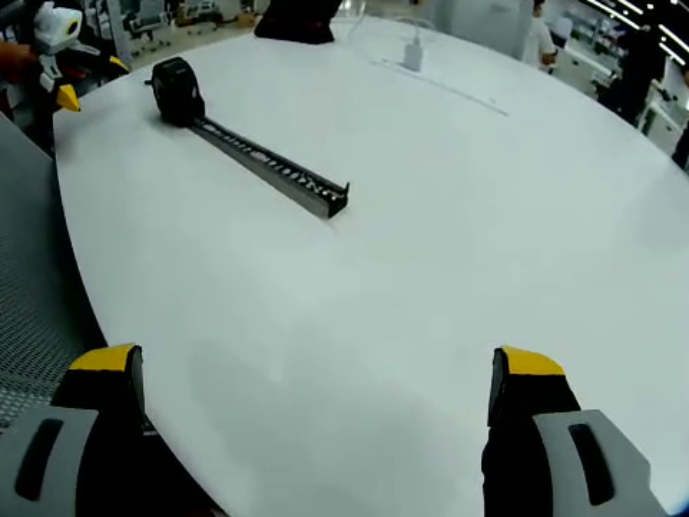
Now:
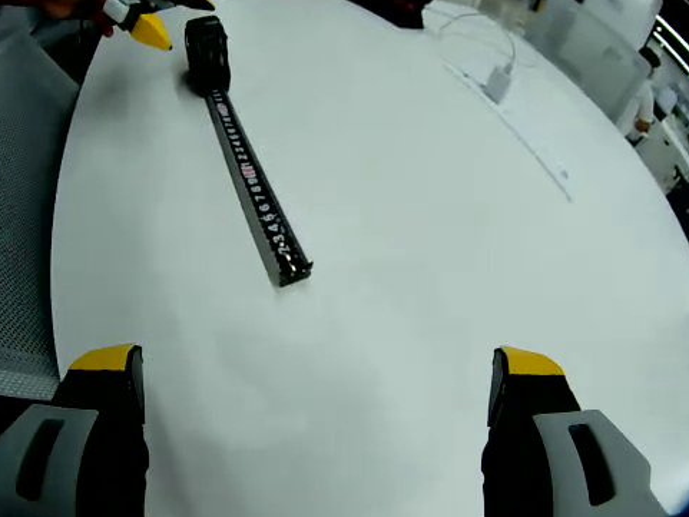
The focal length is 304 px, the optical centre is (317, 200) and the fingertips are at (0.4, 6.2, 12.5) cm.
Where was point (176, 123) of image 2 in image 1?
[171, 149]
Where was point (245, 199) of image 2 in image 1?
[267, 173]
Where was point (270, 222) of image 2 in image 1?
[297, 178]
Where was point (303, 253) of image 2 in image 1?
[336, 186]
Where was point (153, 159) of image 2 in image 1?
[159, 181]
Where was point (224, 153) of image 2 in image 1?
[230, 156]
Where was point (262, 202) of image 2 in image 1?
[283, 169]
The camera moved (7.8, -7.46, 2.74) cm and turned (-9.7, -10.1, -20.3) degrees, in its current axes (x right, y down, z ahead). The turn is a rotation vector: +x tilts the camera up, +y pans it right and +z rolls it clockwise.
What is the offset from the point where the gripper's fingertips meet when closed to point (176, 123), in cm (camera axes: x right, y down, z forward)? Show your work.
Same point in image 1: (171, 149)
Lens distortion: large, but it mostly cancels out here
Without the rotation = (171, 149) rotated by (9.7, 10.1, 20.3) degrees = (260, 61)
Shift in x = 260 - 176 = 84 px
Pixels from centre = 260 - 317 = -57 px
Depth = (focal length * move right - pixels from centre * move ahead) / shift = (304 * 7.8 - (-57) * 2.74) / 84 = (2371.2 - (-156.18)) / 84 = 2527.38 / 84 = 30.1 cm
Right of the camera ≈ -15.4 cm
Down from the camera ≈ -8.5 cm
From the fingertips = (right, down, depth) - fingertips = (-15.4, -8.5, 30.1) - (0.4, 6.2, 12.5) = (-15.8, -14.7, 17.6) cm
Between the fingers? no
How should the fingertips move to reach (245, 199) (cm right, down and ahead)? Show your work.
Same point in image 1: (267, 173)
Lens distortion: small
Without the rotation = (267, 173) rotated by (9.7, 10.1, 20.3) degrees = (341, 115)
Shift in x = 341 - 245 = 96 px
Pixels from centre = 341 - 317 = 24 px
Depth = (focal length * move right - pixels from centre * move ahead) / shift = (304 * 7.8 - 24 * 2.74) / 96 = (2371.2 - 65.76) / 96 = 2305.44 / 96 = 24.0 cm
Right of the camera = (x - centre x) * depth / focal length = (245 - 317) * 24.0 / 304 = -5.7 cm
Down from the camera = (y - centre y) * depth / focal length = (199 - 200) * 24.0 / 304 = -0.1 cm
From the fingertips = (right, down, depth) - fingertips = (-5.7, -0.1, 24.0) - (0.4, 6.2, 12.5) = (-6.1, -6.3, 11.5) cm
Between the fingers? no
